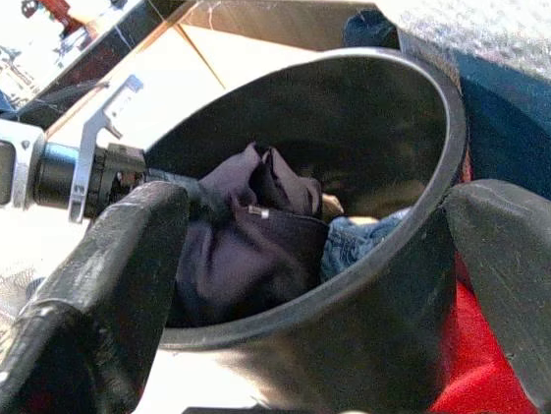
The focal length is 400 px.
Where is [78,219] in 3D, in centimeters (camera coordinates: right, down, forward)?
(-14.1, 0.9, 27.6)

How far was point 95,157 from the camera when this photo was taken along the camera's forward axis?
0.917 feet

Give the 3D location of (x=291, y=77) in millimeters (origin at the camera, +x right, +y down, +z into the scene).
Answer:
(15, -127, 388)

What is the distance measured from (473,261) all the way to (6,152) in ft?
0.870

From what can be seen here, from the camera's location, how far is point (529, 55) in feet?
0.641

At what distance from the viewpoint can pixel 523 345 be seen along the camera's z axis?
7.7 centimetres

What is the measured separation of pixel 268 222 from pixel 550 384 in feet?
0.927

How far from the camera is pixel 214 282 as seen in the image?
324 millimetres

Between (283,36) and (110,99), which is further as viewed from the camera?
(283,36)

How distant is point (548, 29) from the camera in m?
0.175

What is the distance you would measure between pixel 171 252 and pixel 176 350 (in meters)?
0.120

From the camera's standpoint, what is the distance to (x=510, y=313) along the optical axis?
0.081m

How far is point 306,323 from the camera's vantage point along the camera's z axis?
0.172 metres

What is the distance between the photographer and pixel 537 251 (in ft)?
0.232

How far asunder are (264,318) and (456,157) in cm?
13.1

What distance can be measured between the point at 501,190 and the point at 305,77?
319 millimetres

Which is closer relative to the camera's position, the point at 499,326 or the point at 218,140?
the point at 499,326

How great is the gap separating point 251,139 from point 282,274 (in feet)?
0.570

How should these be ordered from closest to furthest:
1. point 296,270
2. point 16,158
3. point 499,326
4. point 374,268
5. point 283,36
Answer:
point 499,326
point 374,268
point 16,158
point 296,270
point 283,36

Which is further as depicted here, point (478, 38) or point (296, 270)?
point (296, 270)

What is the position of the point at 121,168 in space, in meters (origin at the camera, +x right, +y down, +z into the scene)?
(-0.116, -0.029, 0.293)

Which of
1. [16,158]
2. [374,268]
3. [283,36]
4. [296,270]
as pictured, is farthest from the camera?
[283,36]

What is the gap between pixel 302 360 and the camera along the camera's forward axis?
20.2 cm
